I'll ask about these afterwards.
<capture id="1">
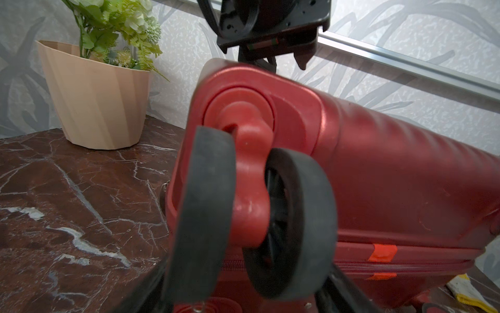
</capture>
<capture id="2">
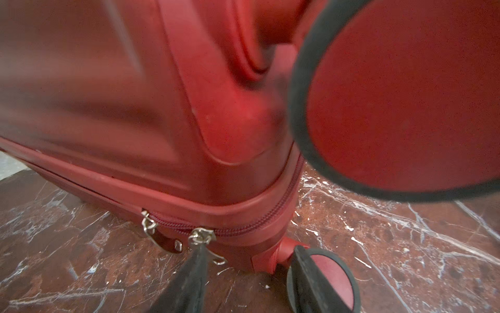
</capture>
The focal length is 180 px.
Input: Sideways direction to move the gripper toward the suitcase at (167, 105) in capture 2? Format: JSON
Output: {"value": "left"}
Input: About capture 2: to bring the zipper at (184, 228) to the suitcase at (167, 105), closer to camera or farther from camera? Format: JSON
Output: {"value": "closer"}
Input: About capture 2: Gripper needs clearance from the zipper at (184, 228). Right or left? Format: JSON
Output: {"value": "right"}
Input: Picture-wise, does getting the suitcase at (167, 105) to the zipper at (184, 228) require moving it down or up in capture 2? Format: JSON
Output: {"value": "down"}
